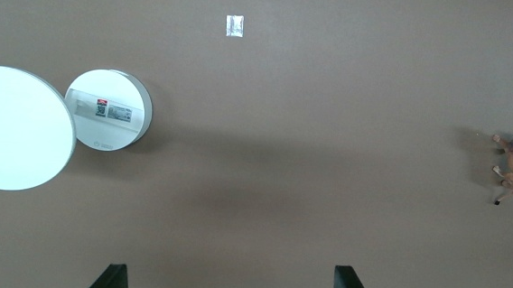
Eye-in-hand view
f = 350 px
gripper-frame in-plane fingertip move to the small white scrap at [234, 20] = 0.019 metres left; 0.206 metres up.
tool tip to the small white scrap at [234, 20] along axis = 0.361 metres.
